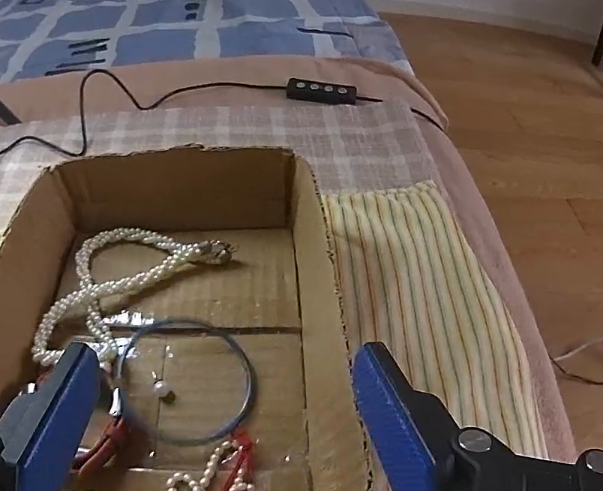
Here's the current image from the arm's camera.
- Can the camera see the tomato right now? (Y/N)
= N
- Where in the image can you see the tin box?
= can't see any tin box
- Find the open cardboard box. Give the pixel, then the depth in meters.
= column 315, row 256, 0.24 m
